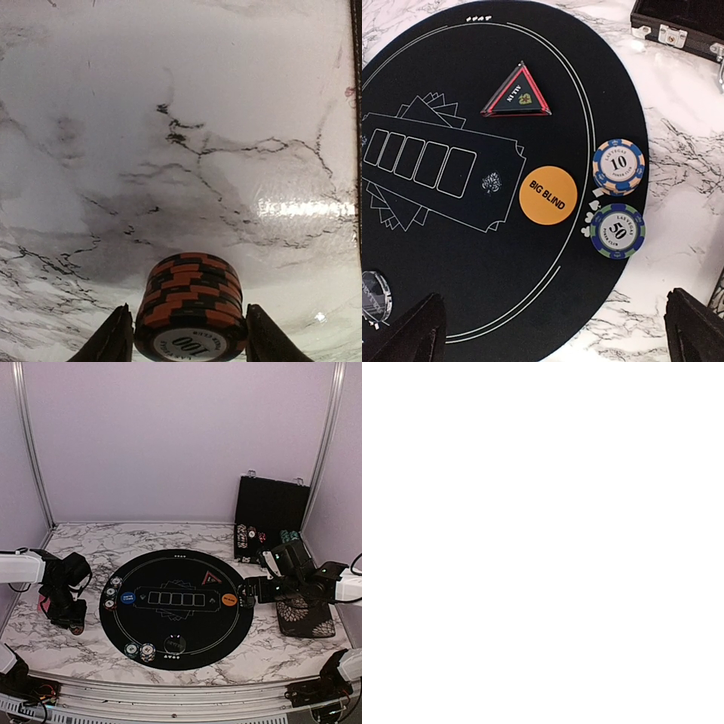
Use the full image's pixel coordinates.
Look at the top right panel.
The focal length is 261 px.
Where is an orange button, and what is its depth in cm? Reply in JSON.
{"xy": [547, 194], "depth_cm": 21.3}
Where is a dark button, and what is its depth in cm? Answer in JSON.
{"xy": [372, 293], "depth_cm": 22.3}
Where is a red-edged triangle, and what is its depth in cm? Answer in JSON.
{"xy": [516, 93], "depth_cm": 24.1}
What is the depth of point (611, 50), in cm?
23.9
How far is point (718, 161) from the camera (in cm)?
19.5
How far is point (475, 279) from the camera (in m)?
0.212
